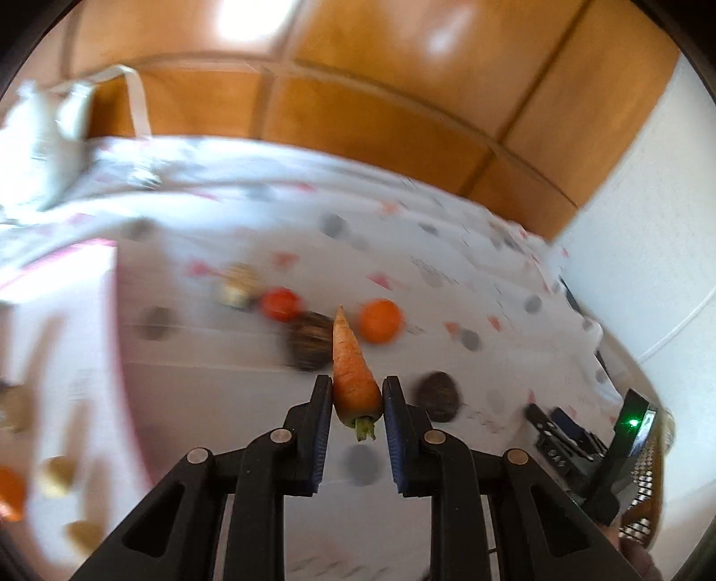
(1) Tell me if pixel (245, 132) is farther away than pixel (145, 439).
A: No
B: Yes
Solution: B
(2) Of pixel (503, 212) and pixel (362, 380), which has the smaller depth?
A: pixel (362, 380)
B: pixel (503, 212)
Solution: A
(3) Tell me if pixel (379, 213) is beyond 81 cm from the camera.
A: No
B: Yes
Solution: A
(4) Which lies at a shorter distance from the camera: pixel (483, 196) or pixel (512, 353)?
A: pixel (483, 196)
B: pixel (512, 353)
Solution: B
(5) Give me the direct distance from pixel (503, 212) to pixel (379, 213).
A: 24 cm
B: 16 cm
C: 36 cm
Solution: C
